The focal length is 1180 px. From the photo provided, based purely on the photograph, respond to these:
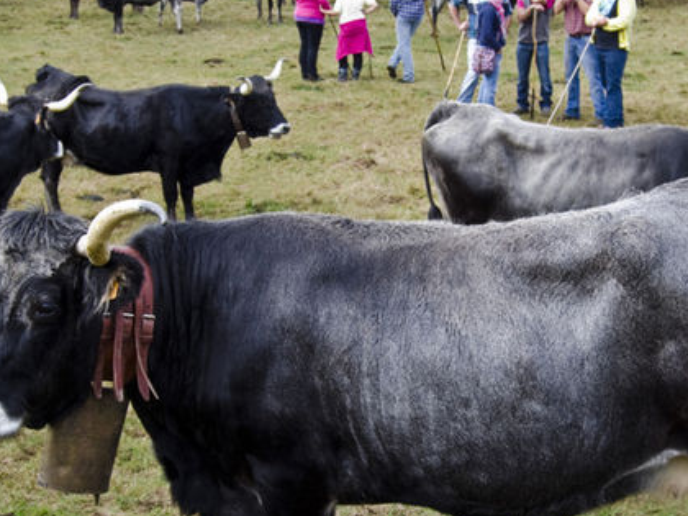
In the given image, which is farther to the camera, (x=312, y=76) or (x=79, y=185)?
(x=312, y=76)

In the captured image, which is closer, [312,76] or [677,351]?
[677,351]

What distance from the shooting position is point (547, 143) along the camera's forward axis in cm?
921

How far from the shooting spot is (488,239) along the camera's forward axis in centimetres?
460

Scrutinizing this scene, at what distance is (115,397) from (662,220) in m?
2.20

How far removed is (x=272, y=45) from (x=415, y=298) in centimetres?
1737

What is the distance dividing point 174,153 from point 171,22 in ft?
42.9

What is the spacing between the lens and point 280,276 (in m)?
4.67

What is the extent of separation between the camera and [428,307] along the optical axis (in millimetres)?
4450

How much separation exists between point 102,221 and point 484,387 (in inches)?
59.7

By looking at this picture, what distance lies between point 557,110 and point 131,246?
11.0 meters

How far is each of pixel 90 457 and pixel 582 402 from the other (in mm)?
1982

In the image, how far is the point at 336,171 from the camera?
1340 cm

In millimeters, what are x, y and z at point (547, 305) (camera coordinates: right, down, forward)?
(746, 174, 4307)

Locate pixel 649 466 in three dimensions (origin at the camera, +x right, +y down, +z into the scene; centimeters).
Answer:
(115, 78, 438)

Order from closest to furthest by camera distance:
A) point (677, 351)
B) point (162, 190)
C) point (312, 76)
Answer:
point (677, 351), point (162, 190), point (312, 76)

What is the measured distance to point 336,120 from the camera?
15705mm

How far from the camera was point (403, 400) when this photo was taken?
14.4 feet

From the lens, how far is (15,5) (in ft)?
86.3

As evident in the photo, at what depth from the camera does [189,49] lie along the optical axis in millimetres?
21087

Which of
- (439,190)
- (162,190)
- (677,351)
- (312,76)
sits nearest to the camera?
(677,351)

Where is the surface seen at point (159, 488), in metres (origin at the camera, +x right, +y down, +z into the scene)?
(-1.06, 1.34, 6.82)

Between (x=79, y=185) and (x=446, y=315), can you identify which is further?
(x=79, y=185)
